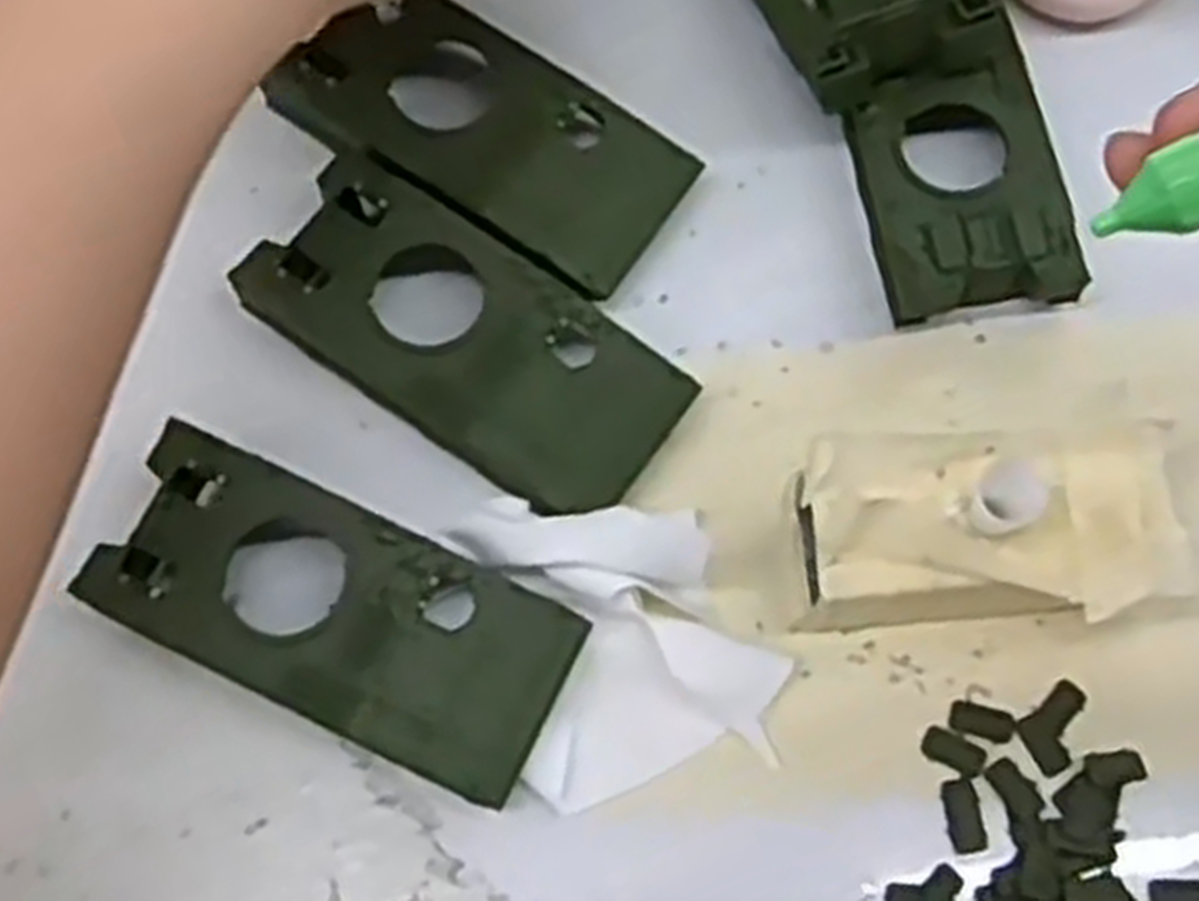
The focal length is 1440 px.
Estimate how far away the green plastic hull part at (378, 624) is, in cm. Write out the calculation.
Edges: (141, 515), (546, 719)
Actual size ≈ 10.1 cm
Size in the image = sqrt((546 - 141)^2 + (719 - 515)^2) = 453 px
Distance from the camera = focal length * actual size / size in the image = 1440 * 10.1 / 453 = 32.1 cm
